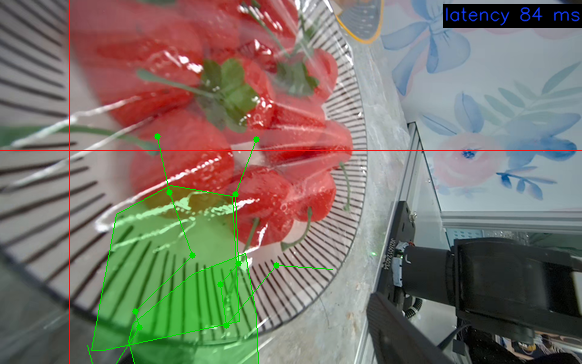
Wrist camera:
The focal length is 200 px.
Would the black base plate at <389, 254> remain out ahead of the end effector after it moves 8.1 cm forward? Yep
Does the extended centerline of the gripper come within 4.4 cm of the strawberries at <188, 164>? Nope
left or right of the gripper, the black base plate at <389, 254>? Pretty sure it's right.
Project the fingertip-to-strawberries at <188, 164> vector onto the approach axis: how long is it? That'd be 1.1 cm.
